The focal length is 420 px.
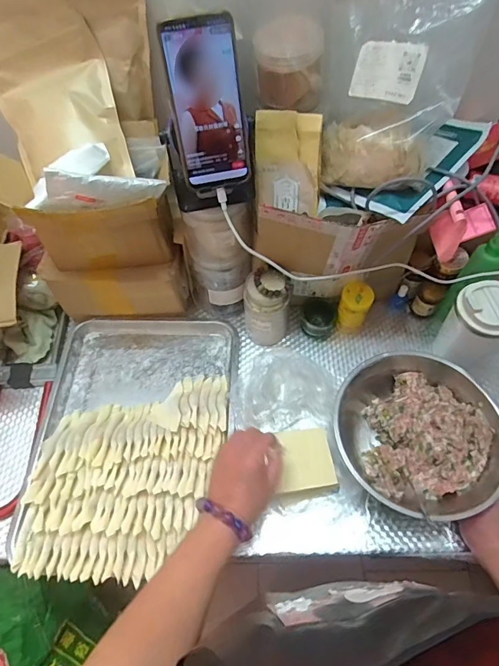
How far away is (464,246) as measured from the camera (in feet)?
2.301

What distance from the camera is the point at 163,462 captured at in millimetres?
610

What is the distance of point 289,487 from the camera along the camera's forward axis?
59.1 cm

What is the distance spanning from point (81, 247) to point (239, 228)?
0.749ft

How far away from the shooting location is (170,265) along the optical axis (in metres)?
0.656

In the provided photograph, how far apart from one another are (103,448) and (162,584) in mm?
264

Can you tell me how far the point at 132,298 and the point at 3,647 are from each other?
2.416 ft

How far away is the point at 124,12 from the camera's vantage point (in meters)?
0.530

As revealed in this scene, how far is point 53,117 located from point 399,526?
0.732 metres

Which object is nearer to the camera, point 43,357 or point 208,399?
point 208,399

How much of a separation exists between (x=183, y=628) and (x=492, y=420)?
48.5 cm

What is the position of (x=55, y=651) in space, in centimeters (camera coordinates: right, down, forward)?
(-40.9, 66.9, 89.0)

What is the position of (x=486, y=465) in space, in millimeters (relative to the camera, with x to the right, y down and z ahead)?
(331, 185, 586)

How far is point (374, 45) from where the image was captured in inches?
20.34

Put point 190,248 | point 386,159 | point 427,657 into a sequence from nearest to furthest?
1. point 427,657
2. point 386,159
3. point 190,248

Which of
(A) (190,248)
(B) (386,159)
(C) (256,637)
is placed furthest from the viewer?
(A) (190,248)

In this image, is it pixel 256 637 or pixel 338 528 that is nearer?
pixel 256 637

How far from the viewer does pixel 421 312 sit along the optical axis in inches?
30.50

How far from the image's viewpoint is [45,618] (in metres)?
0.850

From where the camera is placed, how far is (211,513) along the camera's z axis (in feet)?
1.563

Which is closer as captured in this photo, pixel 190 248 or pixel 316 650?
pixel 316 650

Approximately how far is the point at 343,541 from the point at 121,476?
32.4cm

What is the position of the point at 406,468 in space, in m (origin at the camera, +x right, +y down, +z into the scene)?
(0.228, 0.196, 0.611)
